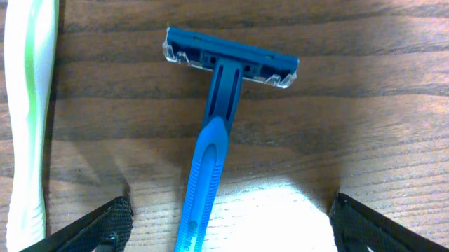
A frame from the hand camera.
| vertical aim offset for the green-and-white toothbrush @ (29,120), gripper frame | up by 4.1 centimetres |
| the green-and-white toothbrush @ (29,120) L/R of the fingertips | left |
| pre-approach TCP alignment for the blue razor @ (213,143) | left by 0.3 centimetres; up by 3.8 centimetres |
